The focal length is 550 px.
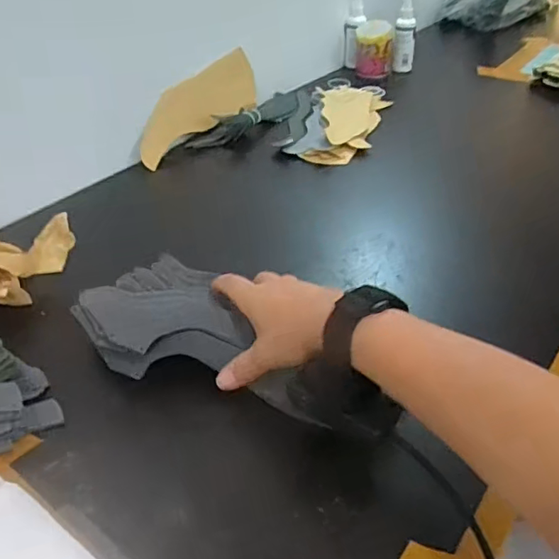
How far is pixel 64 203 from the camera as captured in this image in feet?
2.34

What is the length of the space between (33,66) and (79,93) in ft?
0.20

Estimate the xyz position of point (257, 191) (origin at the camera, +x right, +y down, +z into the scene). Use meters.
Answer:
(-0.033, -0.128, 0.804)

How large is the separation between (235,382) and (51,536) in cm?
15.4

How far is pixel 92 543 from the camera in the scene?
34.3 centimetres

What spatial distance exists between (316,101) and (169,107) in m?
0.28

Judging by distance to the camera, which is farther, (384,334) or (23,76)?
(23,76)

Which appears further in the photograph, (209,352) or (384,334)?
(209,352)

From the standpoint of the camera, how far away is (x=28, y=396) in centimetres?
43.4

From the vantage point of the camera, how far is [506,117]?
1106 mm

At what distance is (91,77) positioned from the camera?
761mm

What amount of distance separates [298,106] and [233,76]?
126mm

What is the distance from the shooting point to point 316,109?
2.959ft

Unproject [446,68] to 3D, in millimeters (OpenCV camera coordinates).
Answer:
(414, -523, 1366)

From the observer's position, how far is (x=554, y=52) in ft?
3.52

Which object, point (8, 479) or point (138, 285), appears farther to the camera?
point (138, 285)

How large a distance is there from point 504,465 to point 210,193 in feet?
1.98

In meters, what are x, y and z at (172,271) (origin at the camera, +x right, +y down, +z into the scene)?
(-0.104, -0.008, 0.536)

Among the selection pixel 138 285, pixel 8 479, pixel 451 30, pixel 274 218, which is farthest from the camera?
pixel 451 30

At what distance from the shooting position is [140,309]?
18.24 inches

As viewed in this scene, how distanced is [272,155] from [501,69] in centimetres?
56.8

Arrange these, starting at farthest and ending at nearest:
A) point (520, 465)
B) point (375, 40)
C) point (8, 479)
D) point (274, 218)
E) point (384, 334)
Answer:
point (375, 40), point (274, 218), point (8, 479), point (384, 334), point (520, 465)

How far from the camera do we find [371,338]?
32.3cm
